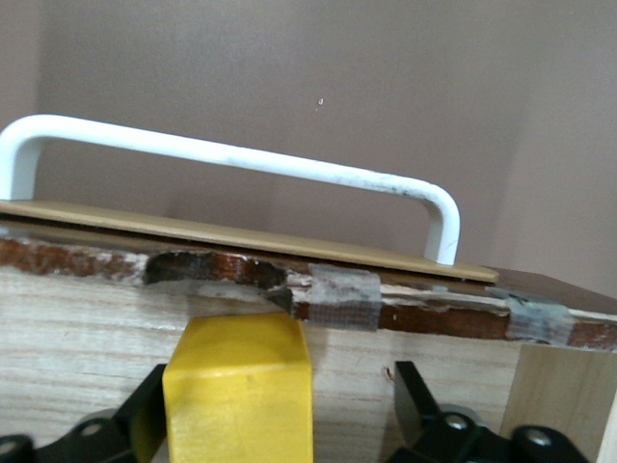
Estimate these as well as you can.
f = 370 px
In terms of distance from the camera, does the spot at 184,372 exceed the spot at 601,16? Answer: nope
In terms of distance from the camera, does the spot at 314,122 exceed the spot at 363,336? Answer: yep
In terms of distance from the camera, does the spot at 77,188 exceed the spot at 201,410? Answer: yep
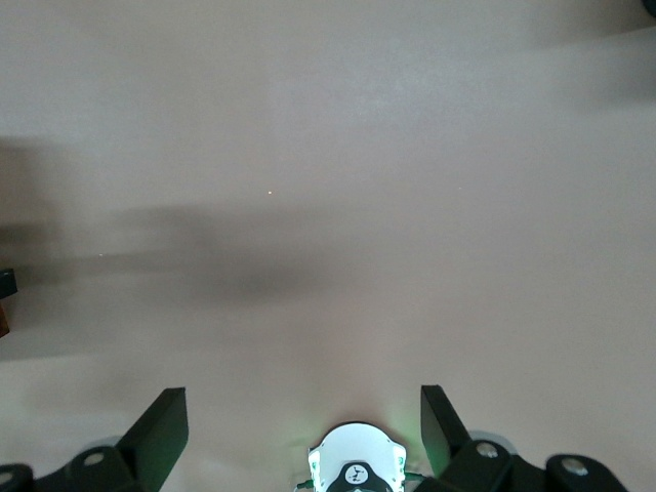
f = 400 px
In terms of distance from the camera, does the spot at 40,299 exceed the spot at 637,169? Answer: yep
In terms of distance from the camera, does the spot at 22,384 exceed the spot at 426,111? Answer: yep
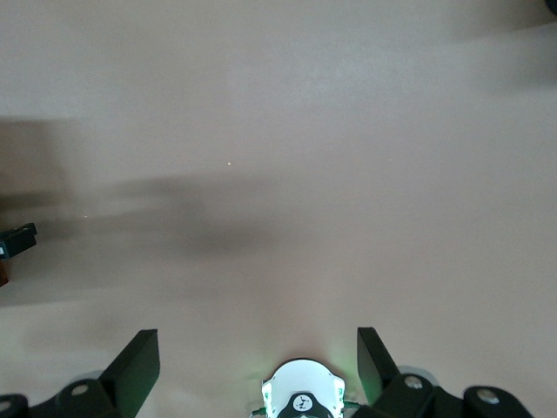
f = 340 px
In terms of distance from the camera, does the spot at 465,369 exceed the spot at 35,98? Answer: yep
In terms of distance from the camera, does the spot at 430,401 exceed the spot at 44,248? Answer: nope
